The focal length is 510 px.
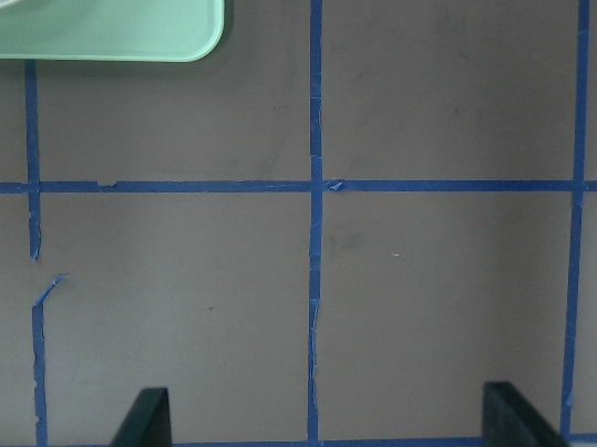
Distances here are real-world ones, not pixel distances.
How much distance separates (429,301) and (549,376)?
13.6cm

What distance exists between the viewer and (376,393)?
0.475 m

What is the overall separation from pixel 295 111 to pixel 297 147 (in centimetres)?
3.2

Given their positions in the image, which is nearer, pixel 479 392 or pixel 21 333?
pixel 21 333

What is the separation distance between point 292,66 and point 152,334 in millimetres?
266

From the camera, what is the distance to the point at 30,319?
447 millimetres

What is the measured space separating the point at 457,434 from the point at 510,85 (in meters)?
0.321

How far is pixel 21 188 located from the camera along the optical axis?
43.5 cm

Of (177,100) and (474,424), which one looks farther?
(474,424)

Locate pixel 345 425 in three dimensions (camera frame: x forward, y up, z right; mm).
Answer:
(476, -185, 42)

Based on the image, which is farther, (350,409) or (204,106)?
(350,409)

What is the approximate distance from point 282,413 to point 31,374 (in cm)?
22.7

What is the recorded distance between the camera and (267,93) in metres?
0.441

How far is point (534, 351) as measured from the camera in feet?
1.579

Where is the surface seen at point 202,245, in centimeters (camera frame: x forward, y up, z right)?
(45.1, -1.9, -8.5)

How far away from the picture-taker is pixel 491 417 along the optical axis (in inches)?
5.60

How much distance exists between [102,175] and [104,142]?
0.094 feet

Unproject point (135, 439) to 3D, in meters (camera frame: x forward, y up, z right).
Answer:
(0.117, -0.049, -0.037)

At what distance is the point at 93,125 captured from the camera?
0.434m

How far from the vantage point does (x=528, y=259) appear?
472 millimetres

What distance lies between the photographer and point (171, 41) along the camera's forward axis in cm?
42.9
